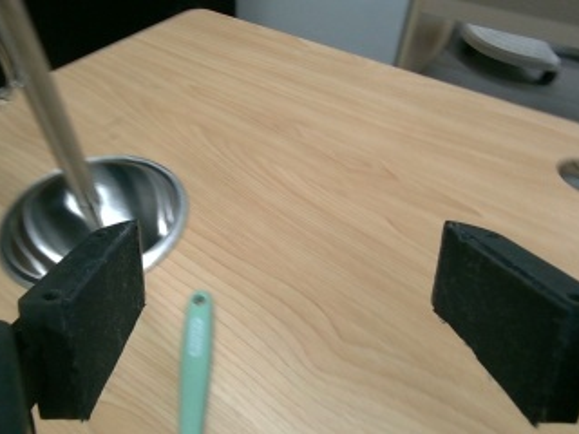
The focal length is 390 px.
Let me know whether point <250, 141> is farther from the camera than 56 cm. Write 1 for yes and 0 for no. 0
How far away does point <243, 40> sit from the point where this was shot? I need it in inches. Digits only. 20.6
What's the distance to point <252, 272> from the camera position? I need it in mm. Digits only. 276
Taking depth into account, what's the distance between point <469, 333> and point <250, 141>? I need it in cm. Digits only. 31.3
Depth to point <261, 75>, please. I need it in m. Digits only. 0.461
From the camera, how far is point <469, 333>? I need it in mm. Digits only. 88
